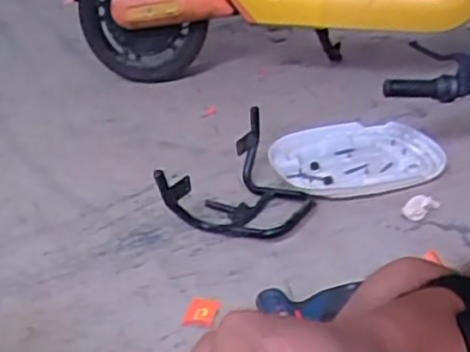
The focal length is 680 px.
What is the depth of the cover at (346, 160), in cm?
150.6
